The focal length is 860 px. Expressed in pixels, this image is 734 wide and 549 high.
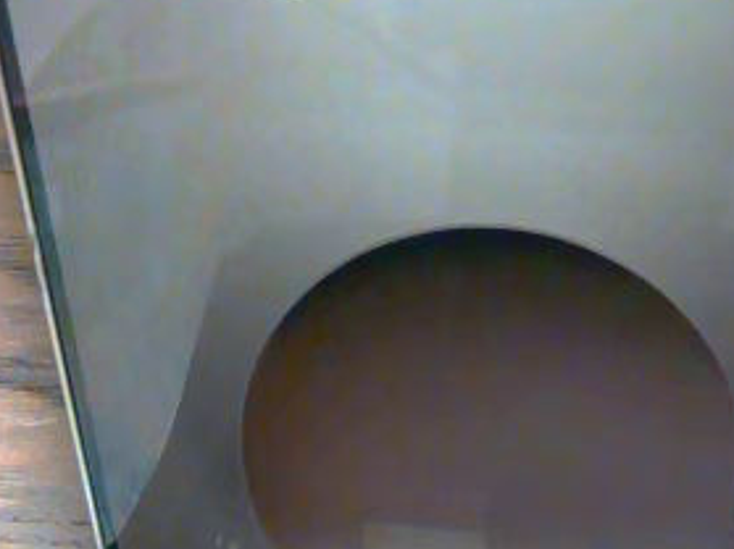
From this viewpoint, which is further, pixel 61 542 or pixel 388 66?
pixel 61 542

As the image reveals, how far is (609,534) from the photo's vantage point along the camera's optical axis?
7.5 cm

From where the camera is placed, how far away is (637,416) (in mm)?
72

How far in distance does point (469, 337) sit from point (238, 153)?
0.024 meters

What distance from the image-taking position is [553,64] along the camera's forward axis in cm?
6.5

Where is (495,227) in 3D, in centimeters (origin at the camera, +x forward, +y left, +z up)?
(7.0, -1.1, 0.4)

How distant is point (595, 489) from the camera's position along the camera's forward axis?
7.4cm

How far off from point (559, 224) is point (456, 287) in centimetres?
1.0

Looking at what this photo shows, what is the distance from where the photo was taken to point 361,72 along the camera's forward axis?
68 millimetres

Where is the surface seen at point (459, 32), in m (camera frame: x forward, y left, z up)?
(0.066, -0.007, 0.018)

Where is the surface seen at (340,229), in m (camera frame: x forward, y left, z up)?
(0.072, 0.002, 0.004)

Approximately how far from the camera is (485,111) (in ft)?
0.221

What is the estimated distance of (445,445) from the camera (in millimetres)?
76

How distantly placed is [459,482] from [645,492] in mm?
17

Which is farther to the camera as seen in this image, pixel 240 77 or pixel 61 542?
pixel 61 542

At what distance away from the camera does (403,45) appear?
6.7 cm

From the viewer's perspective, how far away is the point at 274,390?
7.7 cm

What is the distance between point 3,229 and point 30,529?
0.110 ft

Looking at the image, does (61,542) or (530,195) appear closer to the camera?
(530,195)

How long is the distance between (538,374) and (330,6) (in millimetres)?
34

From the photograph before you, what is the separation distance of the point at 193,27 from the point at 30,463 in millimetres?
51
